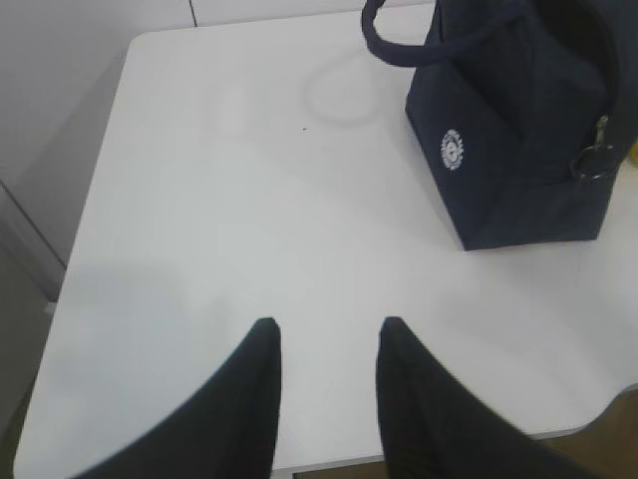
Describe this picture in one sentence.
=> A dark navy fabric bag with a strap and a metal clip stands near the far right of a mostly empty white tabletop, with two dark gripper fingers reaching in from the bottom.
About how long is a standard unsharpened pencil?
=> About 19 cm (7.5 inches)
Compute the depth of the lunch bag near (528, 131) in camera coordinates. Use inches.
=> about 10.2 in
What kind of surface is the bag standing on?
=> A plain white tabletop
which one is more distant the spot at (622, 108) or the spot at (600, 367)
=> the spot at (600, 367)
